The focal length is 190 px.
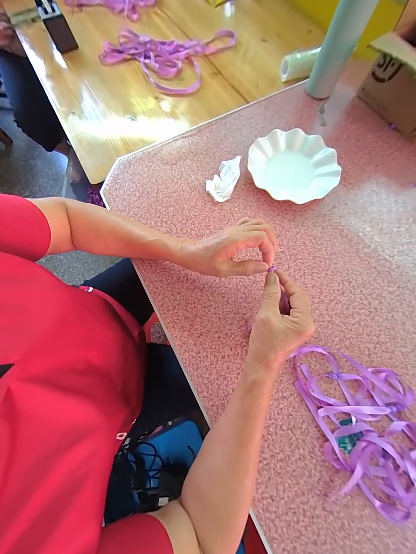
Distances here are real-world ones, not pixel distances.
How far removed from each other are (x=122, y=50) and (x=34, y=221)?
697 millimetres

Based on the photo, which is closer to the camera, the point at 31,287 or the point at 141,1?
the point at 31,287

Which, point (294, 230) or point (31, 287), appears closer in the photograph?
point (31, 287)

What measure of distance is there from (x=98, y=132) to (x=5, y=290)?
596mm

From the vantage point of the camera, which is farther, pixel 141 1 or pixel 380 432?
pixel 141 1

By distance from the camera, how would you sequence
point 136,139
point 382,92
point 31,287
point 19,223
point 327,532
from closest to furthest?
point 31,287 < point 19,223 < point 327,532 < point 382,92 < point 136,139

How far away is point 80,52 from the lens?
0.568m

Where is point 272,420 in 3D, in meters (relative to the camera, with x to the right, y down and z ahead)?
(0.100, 0.223, 0.292)

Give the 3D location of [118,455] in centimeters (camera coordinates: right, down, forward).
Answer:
(-25.2, 50.6, 53.3)

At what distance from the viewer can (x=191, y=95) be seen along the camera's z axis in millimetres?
519

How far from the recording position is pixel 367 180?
0.404m

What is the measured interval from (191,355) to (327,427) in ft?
0.763

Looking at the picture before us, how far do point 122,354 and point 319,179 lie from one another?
20.33 inches

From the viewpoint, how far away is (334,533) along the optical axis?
257 millimetres

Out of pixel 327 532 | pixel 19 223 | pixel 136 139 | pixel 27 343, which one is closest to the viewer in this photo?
pixel 27 343

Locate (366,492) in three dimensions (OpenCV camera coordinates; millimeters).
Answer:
(220, 300, 262)

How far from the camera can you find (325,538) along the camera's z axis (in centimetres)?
25.5

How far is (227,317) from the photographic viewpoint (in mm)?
336

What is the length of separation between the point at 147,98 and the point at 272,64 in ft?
1.355

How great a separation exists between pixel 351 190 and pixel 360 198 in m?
0.023

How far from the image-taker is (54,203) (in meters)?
0.289

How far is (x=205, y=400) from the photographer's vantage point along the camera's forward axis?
0.299 m

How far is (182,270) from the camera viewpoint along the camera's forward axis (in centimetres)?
36.0
